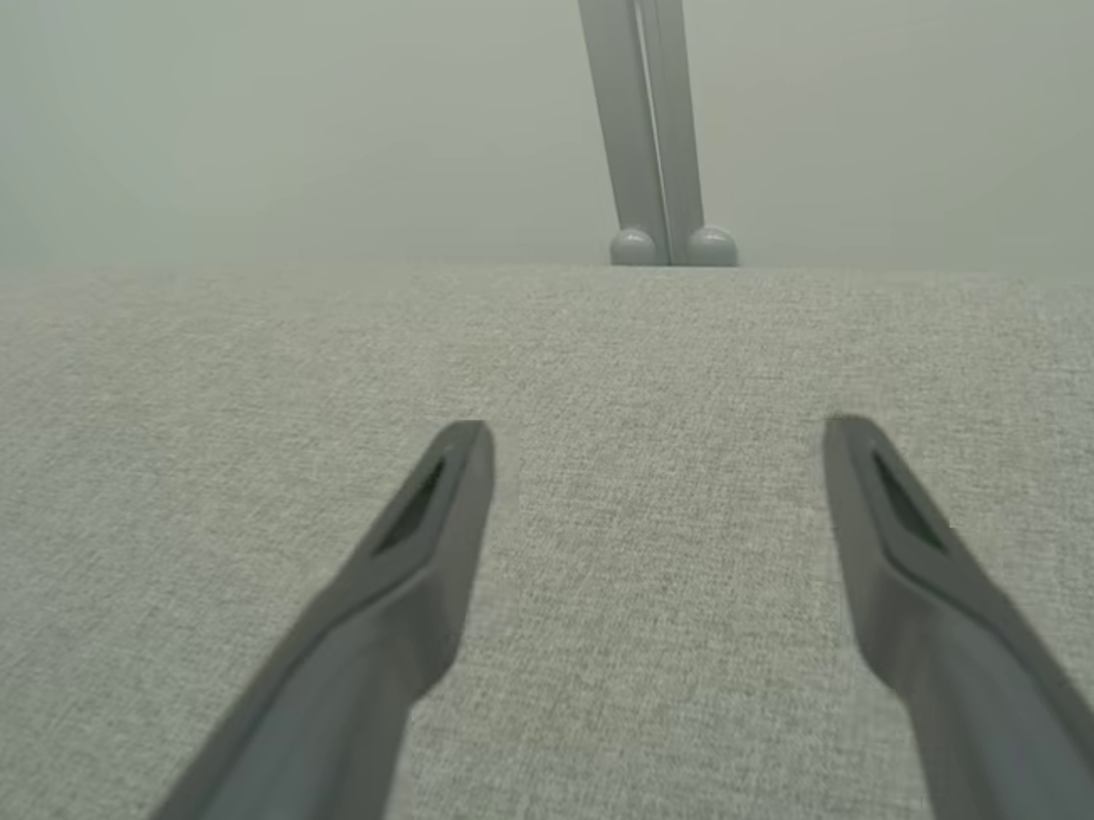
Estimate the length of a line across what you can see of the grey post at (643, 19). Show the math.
Physical size: about 7.4 cm
Endpoints: (581, 29), (682, 13)
Size in the image = sqrt((682 - 581)^2 + (29 - 13)^2) = 102 px
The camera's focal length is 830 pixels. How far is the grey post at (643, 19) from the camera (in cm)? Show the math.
Depth = focal length * physical size / size in the image = 830 * 7.4 / 102 = 60.2 cm
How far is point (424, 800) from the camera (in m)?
0.164
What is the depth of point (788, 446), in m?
0.235
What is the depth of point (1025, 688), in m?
0.070
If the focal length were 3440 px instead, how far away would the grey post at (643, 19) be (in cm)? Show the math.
Depth = focal length * physical size / size in the image = 3440 * 7.4 / 102 = 249.6 cm
